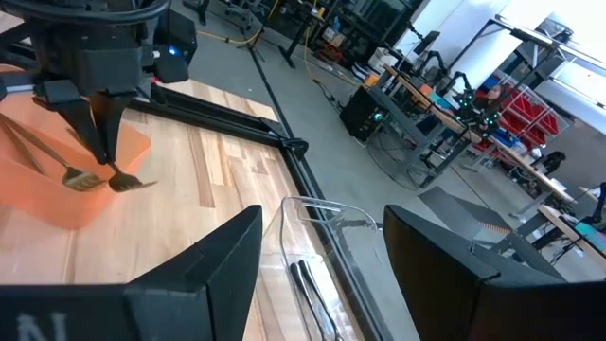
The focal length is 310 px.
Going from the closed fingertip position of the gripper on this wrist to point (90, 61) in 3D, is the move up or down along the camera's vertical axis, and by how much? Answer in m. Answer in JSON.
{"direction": "up", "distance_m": 0.094}

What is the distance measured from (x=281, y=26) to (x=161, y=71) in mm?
4724

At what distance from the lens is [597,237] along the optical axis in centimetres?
210.6

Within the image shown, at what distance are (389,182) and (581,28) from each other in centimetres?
401.7

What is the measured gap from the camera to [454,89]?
3.538m

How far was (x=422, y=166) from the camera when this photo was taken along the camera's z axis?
3.503 m

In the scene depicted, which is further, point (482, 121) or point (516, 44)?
point (516, 44)

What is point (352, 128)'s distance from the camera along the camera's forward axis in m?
3.616

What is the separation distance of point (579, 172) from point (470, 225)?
2434 millimetres

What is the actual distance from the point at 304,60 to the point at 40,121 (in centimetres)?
481.5

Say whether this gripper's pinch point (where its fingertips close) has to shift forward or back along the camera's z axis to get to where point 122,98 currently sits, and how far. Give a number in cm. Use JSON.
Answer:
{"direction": "forward", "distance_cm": 17.6}

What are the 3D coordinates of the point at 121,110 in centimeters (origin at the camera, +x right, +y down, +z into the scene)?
(-17.4, -5.5, 29.6)

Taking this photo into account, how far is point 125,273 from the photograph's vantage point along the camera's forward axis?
0.318m

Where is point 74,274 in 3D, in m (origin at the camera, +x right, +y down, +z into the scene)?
(-0.217, 0.103, 0.291)

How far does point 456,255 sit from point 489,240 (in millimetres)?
4033

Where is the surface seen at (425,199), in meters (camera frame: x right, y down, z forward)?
(1.355, 0.354, 3.346)

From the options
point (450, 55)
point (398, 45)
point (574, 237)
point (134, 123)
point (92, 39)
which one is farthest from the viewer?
point (398, 45)

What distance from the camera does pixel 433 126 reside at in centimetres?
323.9

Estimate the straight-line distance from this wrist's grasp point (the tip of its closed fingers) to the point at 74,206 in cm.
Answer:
30.0

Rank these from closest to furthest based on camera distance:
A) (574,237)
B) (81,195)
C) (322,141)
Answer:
(81,195)
(574,237)
(322,141)

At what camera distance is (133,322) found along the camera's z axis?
3.7cm

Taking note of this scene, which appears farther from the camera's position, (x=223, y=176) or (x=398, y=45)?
(x=398, y=45)

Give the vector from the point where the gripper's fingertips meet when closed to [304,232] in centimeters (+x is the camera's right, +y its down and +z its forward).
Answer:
(-0.5, 9.4, 41.8)

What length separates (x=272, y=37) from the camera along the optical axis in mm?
4661

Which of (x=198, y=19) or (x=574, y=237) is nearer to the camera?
(x=574, y=237)

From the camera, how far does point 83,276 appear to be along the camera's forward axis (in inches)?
11.62

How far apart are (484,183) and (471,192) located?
94.6cm
